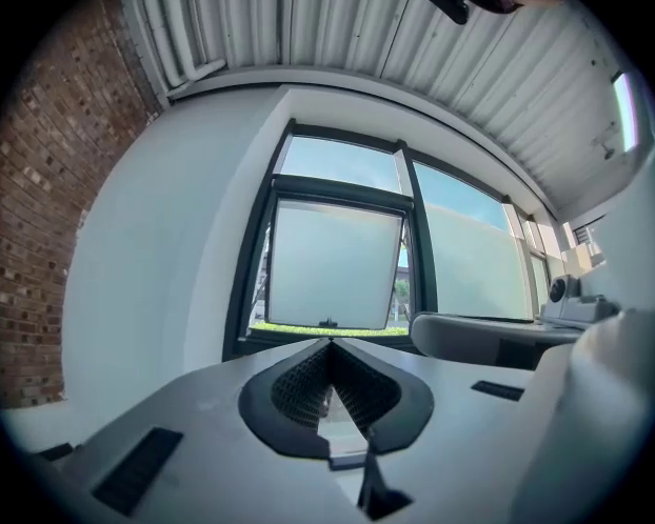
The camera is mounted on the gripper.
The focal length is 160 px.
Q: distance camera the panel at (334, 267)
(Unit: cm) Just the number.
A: 97.7
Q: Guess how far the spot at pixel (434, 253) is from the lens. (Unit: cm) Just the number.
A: 91.2
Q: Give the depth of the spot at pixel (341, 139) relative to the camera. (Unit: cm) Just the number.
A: 107.9
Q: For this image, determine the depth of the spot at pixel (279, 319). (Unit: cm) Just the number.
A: 95.9
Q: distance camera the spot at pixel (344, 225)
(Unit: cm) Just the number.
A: 96.1
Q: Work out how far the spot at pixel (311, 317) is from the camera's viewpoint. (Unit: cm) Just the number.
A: 97.7
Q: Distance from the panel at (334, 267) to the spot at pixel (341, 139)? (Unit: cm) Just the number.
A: 102.3
